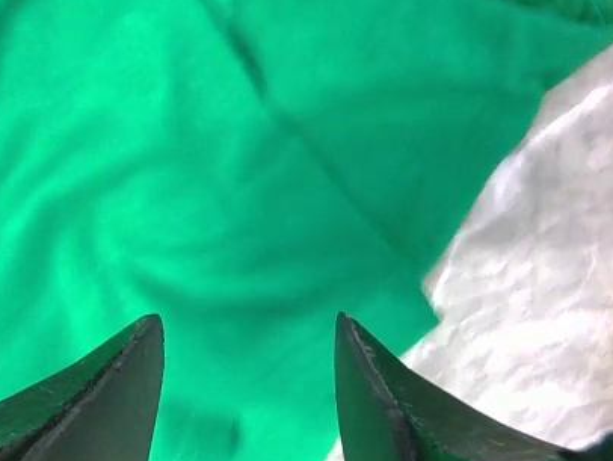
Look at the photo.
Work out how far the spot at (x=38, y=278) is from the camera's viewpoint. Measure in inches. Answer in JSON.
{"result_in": 7.2}
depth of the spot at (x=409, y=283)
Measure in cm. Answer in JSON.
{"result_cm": 20.1}
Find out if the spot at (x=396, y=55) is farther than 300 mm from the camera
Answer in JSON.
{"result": false}
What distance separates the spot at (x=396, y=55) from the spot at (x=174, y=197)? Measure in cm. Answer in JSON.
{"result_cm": 7.7}
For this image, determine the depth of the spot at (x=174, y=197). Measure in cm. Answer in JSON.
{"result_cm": 18.3}
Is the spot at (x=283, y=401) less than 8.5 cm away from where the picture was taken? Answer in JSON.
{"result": false}
